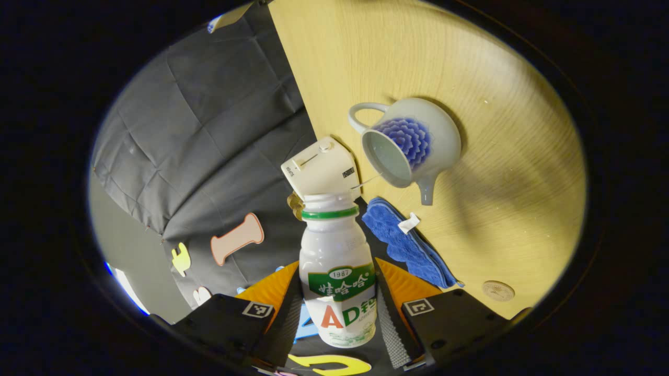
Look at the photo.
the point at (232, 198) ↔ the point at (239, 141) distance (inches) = 8.7
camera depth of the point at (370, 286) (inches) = 3.7
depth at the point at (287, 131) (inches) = 20.3
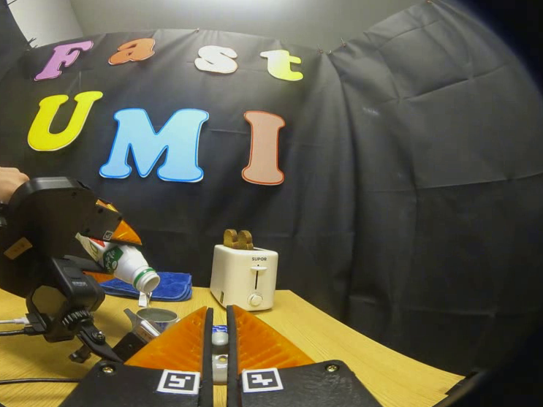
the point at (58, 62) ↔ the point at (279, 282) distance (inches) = 61.9
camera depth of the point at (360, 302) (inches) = 23.1
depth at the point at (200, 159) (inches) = 28.1
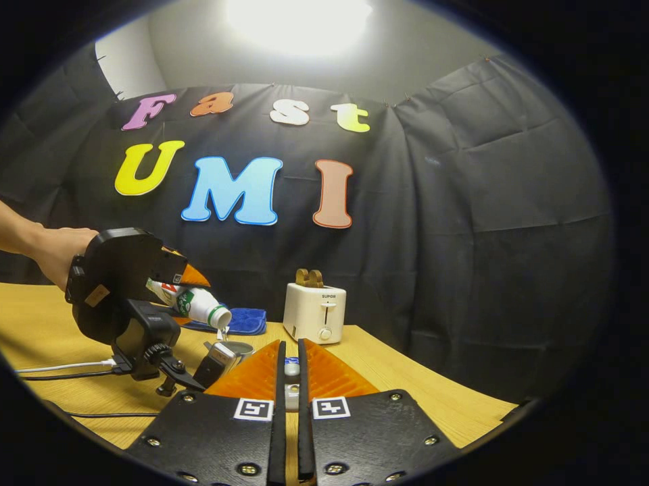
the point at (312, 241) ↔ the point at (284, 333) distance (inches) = 14.1
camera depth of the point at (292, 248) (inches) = 28.8
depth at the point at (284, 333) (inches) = 22.6
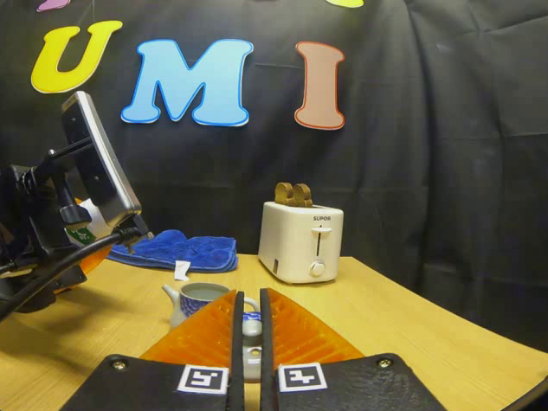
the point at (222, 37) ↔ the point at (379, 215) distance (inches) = 28.9
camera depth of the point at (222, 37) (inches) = 25.8
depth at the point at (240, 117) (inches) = 26.7
